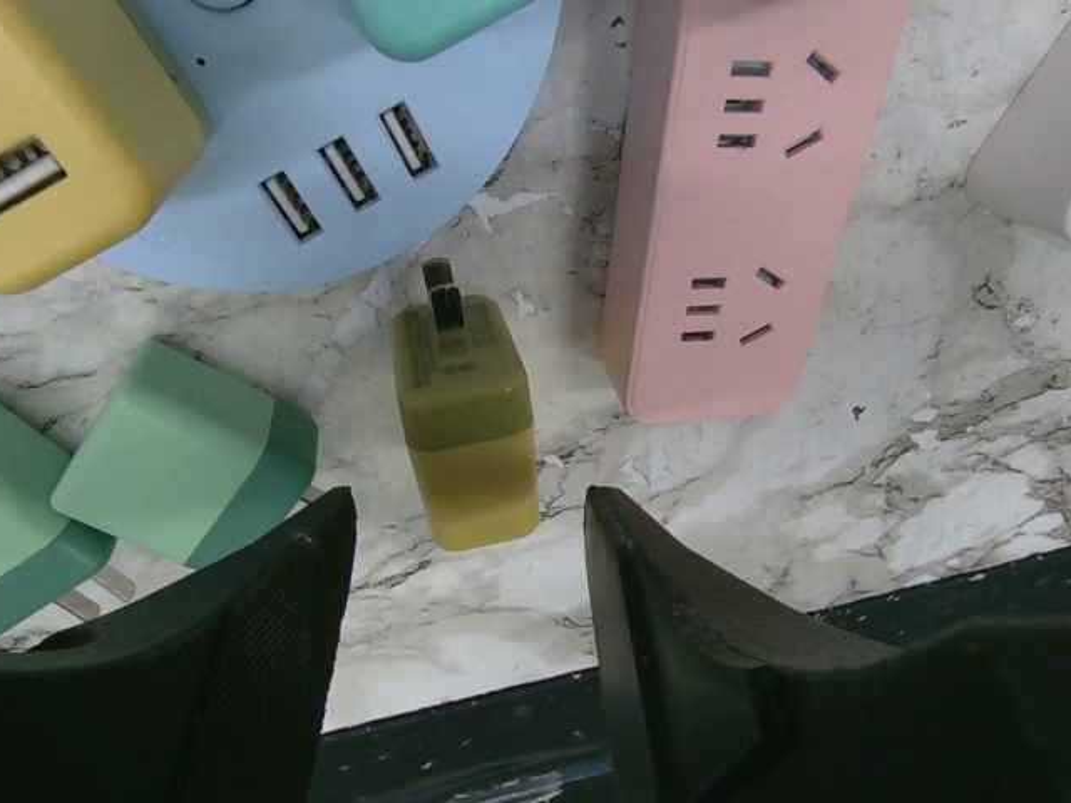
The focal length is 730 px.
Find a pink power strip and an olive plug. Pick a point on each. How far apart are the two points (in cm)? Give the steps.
Pink power strip: at (743, 184), depth: about 14.3 cm
Olive plug: at (466, 429), depth: about 15.1 cm
Gap across the image: about 7.4 cm
Depth gap = 15.1 - 14.3 = 0.8 cm
Straight-line distance = sqrt(gap across the image^2 + depth gap^2) = sqrt(7.4^2 + 0.8^2) = 7.4 cm
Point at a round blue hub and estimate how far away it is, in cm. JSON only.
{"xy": [325, 134], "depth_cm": 12.3}
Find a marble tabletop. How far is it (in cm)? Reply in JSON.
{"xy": [927, 435], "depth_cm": 23.2}
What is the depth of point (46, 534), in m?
0.159
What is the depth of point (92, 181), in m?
0.079
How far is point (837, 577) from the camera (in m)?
0.264
